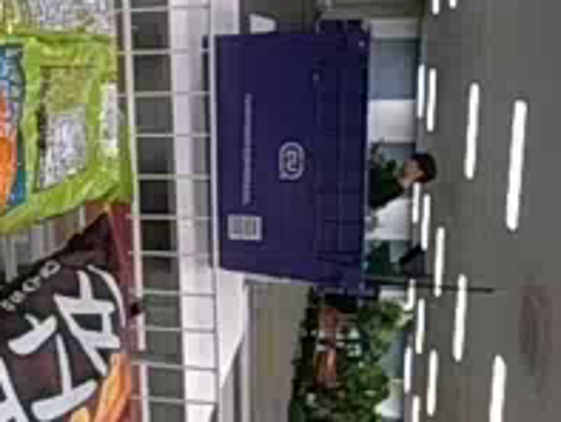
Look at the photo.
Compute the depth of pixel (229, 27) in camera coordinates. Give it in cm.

About 133.8 centimeters.

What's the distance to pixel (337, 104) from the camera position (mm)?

About 1191 millimeters.

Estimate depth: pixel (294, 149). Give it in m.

About 1.235 meters.

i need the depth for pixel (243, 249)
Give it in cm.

About 131.8 centimeters.

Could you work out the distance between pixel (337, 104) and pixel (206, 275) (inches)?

About 18.2 inches.

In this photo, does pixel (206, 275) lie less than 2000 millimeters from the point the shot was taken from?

Yes.

